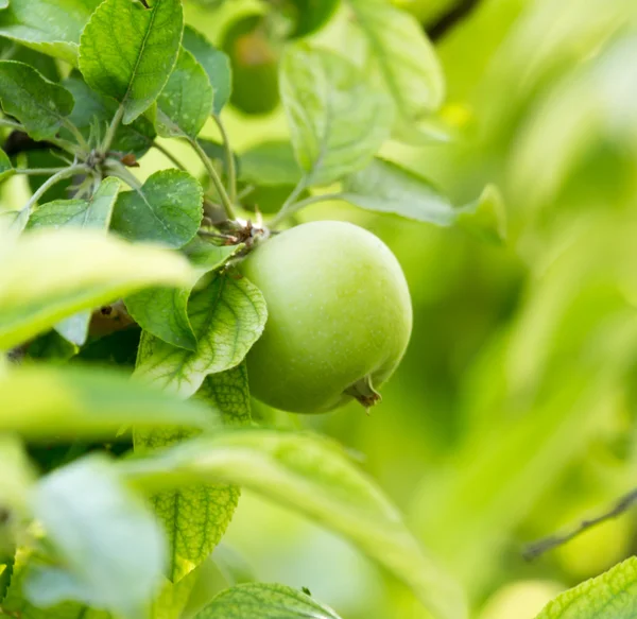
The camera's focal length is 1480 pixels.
The true width of the young leaf at column 206, row 500 is 0.033 metres.
The green apple at column 327, row 316 is approximately 0.060 metres in width.
